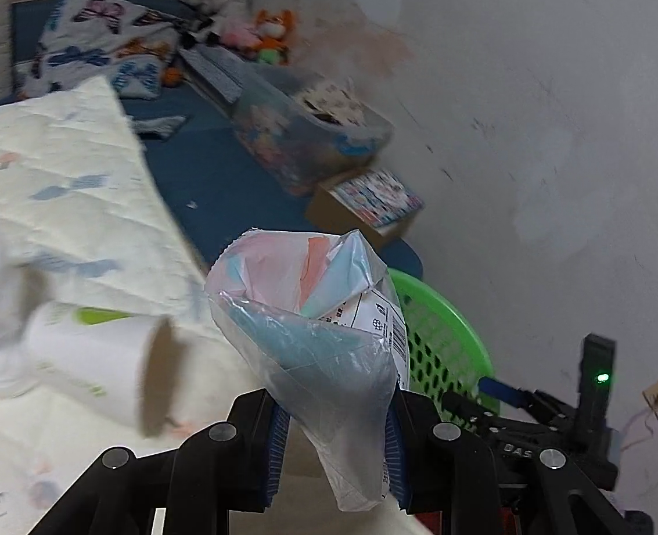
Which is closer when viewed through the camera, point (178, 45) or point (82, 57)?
point (82, 57)

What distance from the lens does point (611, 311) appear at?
692 mm

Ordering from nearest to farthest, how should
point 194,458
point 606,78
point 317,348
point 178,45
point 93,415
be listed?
point 194,458, point 317,348, point 93,415, point 606,78, point 178,45

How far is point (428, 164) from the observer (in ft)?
3.147

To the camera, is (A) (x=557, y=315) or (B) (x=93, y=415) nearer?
(B) (x=93, y=415)

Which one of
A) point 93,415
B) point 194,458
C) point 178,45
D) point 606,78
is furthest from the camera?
point 178,45

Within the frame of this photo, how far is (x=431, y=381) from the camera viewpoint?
18.80 inches

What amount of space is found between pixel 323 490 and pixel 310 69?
1274 millimetres

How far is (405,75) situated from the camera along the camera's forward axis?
3.025 feet

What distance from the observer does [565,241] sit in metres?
0.748

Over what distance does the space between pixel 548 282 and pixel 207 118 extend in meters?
1.179

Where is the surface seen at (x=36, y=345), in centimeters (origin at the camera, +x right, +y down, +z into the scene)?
(-16.2, 4.2, 14.5)

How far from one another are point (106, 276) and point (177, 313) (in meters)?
0.068

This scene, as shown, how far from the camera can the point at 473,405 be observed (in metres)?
0.261

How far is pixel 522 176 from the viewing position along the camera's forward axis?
788mm

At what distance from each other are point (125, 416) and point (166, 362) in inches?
2.10

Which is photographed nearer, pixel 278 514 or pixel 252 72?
pixel 278 514

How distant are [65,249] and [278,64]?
1.188 meters

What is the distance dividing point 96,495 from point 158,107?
1.305m

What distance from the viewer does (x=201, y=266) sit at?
0.303m

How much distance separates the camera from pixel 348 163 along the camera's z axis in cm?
96.4

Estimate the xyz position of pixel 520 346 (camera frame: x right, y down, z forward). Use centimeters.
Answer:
(54.3, 22.1, 89.5)

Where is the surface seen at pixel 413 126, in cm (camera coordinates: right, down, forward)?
(24.4, -40.7, 95.9)
